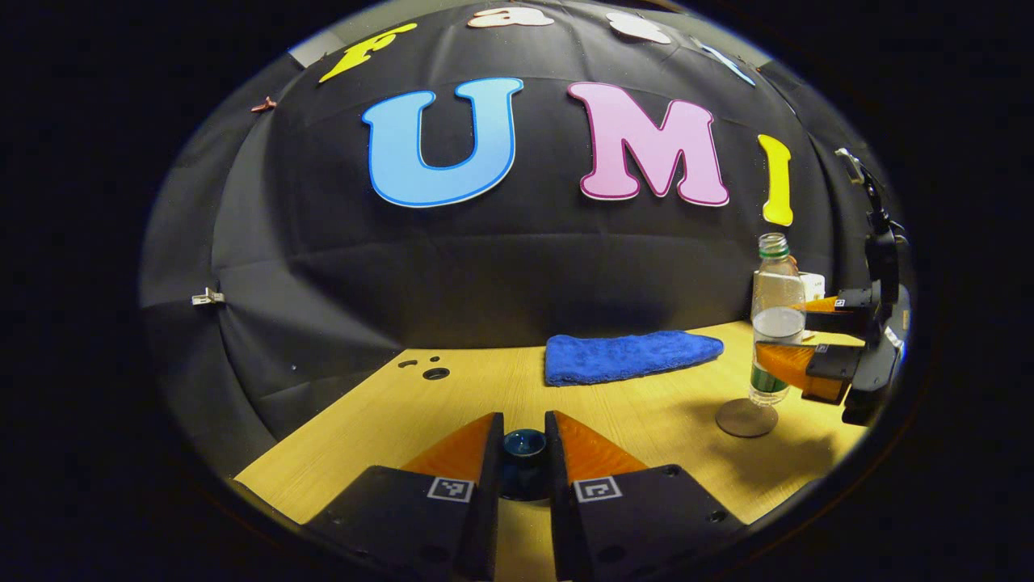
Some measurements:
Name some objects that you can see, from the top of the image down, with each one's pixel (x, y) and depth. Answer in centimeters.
pink letter M: [616, 121]; 35.8 cm
blue letter U: [399, 174]; 38.6 cm
blue towel: [569, 360]; 43.8 cm

